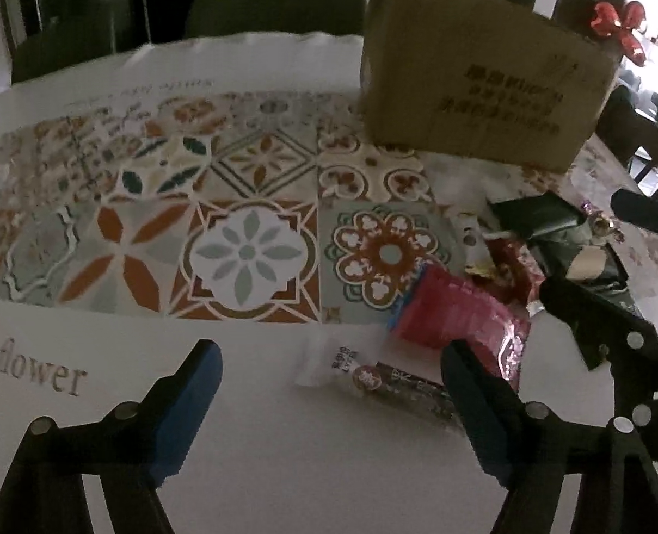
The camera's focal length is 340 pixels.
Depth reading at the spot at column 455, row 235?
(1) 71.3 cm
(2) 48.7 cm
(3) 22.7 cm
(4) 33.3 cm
(3)
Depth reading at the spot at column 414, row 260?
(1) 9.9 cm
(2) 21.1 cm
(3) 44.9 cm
(2)
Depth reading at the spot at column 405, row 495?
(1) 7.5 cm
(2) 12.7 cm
(2)
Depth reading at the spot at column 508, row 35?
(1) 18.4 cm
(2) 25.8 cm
(1)
